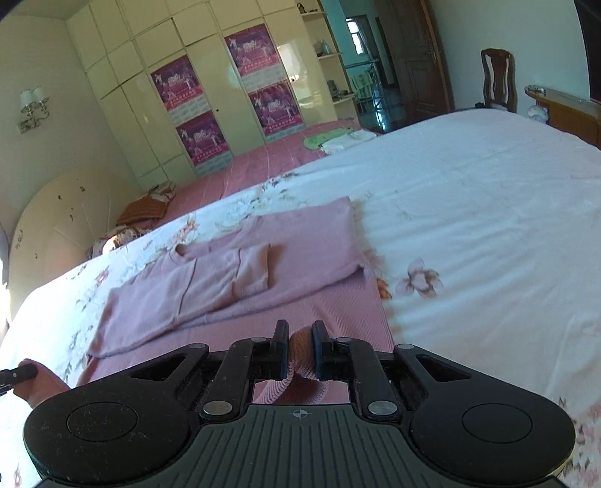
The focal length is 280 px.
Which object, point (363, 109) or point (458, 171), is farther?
point (363, 109)

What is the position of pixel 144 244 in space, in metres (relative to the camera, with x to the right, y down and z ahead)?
(-0.423, -0.040, 0.679)

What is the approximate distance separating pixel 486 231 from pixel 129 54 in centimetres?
302.8

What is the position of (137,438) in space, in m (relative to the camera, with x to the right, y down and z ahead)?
(-0.033, 0.036, 0.041)

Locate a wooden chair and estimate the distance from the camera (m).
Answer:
(498, 81), 1.575 m

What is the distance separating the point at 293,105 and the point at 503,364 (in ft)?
9.081

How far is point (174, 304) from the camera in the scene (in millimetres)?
404

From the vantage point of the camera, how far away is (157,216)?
1809mm

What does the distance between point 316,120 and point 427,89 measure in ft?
4.590

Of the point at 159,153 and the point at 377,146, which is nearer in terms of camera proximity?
the point at 377,146

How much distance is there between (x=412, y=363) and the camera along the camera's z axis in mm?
75

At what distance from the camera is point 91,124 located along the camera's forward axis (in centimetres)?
180.8

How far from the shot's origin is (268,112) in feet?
7.991

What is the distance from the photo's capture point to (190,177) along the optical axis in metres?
2.630

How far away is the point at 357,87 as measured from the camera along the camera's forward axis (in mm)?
3574

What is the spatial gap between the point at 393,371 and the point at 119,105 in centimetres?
306.2

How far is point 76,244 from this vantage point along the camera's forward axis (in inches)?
54.25

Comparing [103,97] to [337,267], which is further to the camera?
[103,97]
